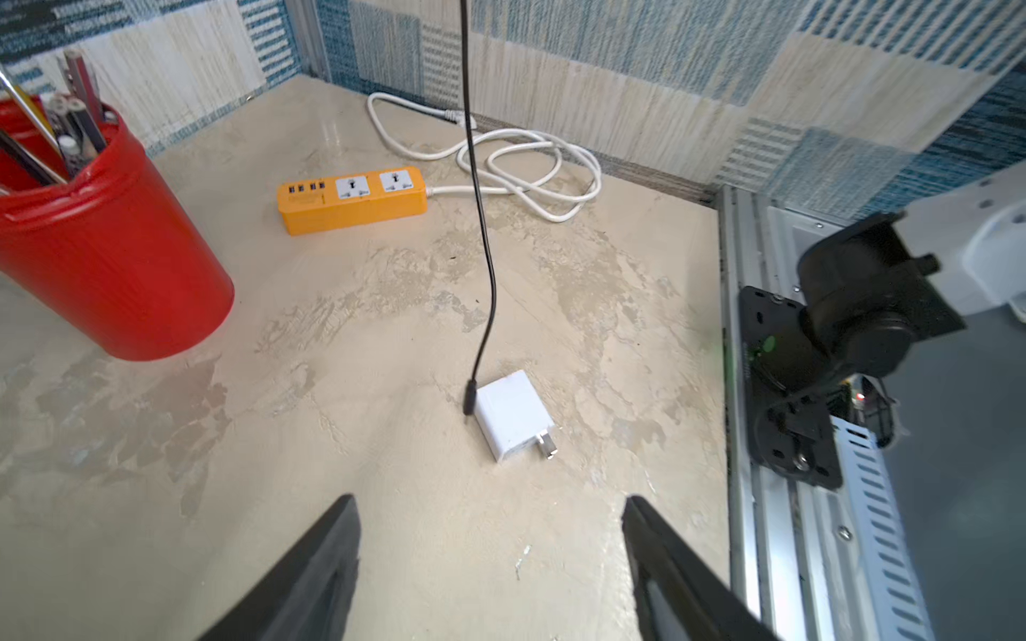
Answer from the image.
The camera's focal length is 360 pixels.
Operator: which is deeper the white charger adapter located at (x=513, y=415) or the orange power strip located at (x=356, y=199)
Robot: The orange power strip, it's more distant.
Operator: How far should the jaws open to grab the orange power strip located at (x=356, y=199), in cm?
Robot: About 5.5 cm.
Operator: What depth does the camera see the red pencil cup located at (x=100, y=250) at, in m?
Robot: Roughly 0.229 m from the viewpoint.
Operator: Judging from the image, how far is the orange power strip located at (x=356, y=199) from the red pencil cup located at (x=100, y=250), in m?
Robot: The distance is about 0.215 m.
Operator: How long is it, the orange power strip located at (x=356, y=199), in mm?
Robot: Approximately 158 mm.
